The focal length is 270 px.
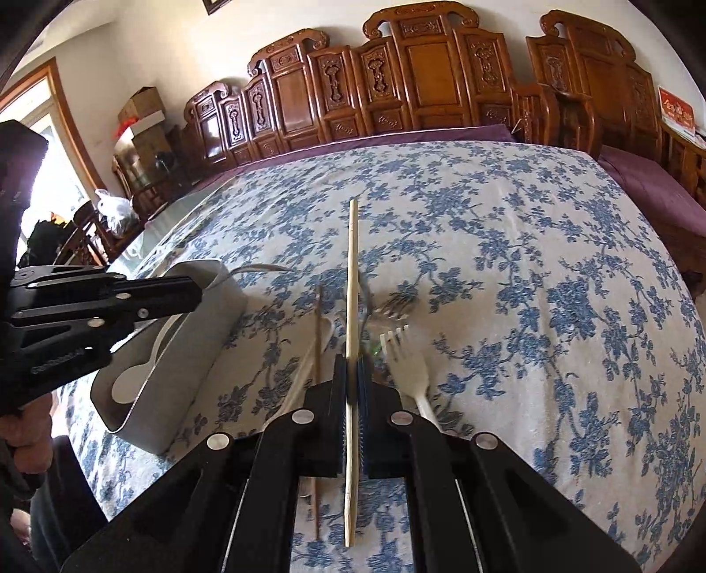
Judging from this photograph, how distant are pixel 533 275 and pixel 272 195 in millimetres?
479

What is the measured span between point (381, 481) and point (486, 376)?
9.7cm

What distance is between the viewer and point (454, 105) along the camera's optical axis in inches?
34.59

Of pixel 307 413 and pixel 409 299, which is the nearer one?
pixel 307 413

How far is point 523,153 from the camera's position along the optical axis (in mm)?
391

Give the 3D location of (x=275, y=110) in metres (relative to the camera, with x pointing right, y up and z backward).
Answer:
(-0.415, 1.026, -1.191)

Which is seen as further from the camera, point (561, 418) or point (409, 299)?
point (409, 299)

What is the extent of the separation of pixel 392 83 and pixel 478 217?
1065 mm

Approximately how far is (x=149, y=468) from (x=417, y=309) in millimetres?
294

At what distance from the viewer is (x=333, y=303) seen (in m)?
0.250

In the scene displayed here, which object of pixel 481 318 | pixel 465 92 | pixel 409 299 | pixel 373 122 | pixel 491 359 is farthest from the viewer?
pixel 373 122

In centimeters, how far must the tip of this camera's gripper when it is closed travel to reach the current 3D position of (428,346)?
8.4

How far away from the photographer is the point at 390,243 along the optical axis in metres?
0.289

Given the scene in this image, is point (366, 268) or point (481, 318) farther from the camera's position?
point (366, 268)

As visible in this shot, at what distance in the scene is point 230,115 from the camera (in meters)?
1.298

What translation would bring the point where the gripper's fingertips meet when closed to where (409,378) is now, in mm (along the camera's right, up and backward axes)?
(39, -19, -50)

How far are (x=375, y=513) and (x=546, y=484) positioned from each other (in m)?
0.116

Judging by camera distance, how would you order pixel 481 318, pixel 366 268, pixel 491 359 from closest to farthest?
pixel 491 359, pixel 481 318, pixel 366 268

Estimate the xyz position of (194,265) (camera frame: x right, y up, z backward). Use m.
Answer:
(-0.192, 0.039, -0.291)

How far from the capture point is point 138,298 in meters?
0.102

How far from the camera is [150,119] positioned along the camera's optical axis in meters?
1.265

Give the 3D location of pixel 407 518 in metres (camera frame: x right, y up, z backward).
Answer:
(0.032, -0.127, -0.115)

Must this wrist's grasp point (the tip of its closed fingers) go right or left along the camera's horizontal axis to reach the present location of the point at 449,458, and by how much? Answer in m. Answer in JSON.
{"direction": "right", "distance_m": 0.026}

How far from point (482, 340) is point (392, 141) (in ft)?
3.256

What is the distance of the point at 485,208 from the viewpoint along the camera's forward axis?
0.956 feet

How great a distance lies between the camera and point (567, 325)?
16.3 centimetres

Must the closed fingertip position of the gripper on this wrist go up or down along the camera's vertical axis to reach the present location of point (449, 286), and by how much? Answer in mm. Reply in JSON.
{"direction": "up", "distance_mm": 46}
